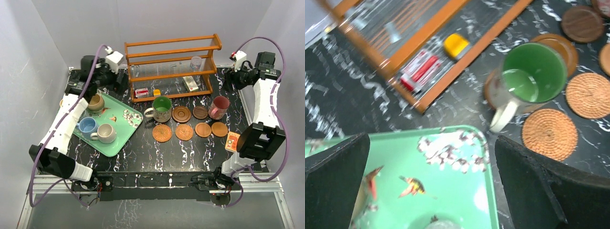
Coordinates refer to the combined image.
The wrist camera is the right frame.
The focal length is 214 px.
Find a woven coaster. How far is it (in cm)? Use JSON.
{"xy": [549, 135], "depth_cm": 42.1}
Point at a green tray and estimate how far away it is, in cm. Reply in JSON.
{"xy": [453, 198], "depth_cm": 40.9}
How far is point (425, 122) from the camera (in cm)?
44.5
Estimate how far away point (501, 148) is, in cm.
13.4
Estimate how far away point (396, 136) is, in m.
0.434
